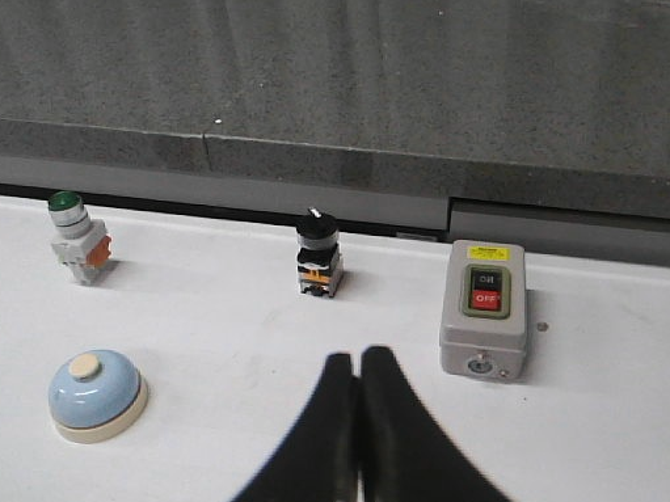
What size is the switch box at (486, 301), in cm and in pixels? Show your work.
Actual size: about 10.4 cm
Edge pixels: (480, 377), (491, 244)
Size in the image = sqrt((491 - 480)^2 + (377 - 244)^2) = 133 px
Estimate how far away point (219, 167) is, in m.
0.59
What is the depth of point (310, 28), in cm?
78.7
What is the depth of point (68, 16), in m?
0.84
